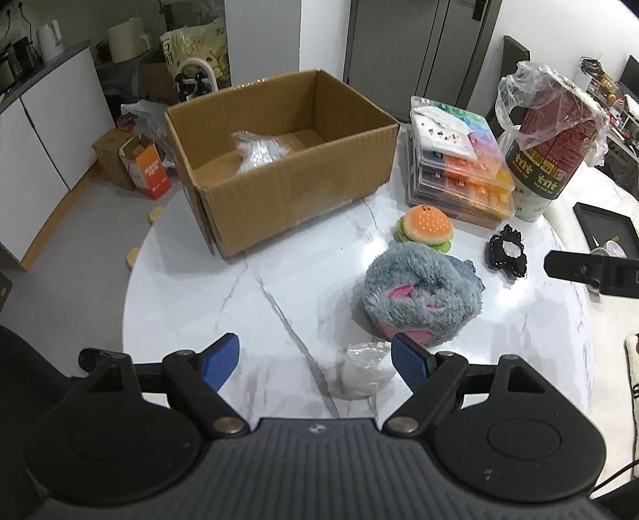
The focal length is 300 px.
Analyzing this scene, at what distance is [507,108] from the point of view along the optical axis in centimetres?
27.2

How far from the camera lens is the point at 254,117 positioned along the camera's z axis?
32.8 centimetres

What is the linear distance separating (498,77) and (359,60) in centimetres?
83.6

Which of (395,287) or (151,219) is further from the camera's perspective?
(151,219)

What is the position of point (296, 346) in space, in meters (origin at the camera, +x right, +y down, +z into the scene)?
(-0.016, 0.066, 0.241)

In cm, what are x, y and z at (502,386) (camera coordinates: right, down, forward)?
(5.5, 3.5, 7.0)

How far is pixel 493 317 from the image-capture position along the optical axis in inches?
10.36

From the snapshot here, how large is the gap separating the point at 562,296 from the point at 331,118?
1.236 feet

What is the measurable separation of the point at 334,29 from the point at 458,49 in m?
0.745

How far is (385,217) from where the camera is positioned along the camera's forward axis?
1.059 feet

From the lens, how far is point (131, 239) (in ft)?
3.631

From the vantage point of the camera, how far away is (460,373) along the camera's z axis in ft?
0.274

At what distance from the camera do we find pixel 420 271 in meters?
0.214

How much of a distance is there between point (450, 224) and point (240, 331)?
9.10 inches

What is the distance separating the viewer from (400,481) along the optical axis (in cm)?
4.2

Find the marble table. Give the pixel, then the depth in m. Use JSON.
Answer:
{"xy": [192, 288], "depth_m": 0.263}

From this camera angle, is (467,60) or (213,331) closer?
(213,331)

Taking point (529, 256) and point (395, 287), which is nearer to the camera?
point (395, 287)
